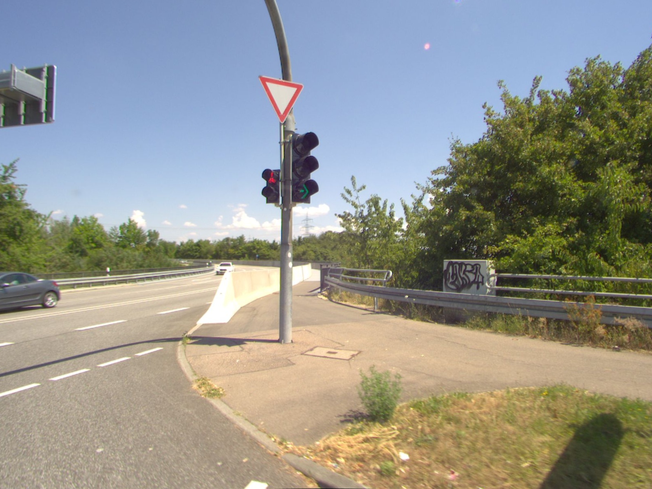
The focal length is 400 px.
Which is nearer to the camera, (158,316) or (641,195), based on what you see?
(641,195)

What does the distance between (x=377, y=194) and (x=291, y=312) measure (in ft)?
35.8

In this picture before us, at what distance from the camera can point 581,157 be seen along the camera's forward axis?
9528 millimetres

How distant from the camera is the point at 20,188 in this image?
26.8m

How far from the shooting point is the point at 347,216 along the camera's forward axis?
17.3 meters

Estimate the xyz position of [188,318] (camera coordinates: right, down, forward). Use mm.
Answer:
(-3615, 1868, 10503)

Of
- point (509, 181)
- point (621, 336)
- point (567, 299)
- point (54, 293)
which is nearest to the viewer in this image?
point (621, 336)

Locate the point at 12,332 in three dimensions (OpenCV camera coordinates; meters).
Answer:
(-7.01, 1.88, 8.86)

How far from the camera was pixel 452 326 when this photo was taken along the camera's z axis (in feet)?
27.2

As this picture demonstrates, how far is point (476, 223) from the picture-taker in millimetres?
9897

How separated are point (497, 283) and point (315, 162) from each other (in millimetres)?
4367

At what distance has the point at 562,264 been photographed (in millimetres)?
8460

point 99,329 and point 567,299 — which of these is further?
point 99,329

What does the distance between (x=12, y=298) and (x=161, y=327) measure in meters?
8.44

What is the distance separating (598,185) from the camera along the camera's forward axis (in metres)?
8.21

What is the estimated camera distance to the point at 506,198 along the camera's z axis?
9.84 metres

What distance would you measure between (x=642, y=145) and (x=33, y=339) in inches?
552

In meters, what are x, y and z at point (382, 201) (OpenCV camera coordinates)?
(2.42, -1.78, 17.20)

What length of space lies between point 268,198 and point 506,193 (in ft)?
20.6

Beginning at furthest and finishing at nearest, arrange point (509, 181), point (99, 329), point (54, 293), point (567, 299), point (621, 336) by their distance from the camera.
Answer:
point (54, 293), point (509, 181), point (99, 329), point (567, 299), point (621, 336)

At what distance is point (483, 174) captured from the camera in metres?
10.2

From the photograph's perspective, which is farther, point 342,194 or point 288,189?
point 342,194

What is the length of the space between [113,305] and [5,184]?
1809 centimetres
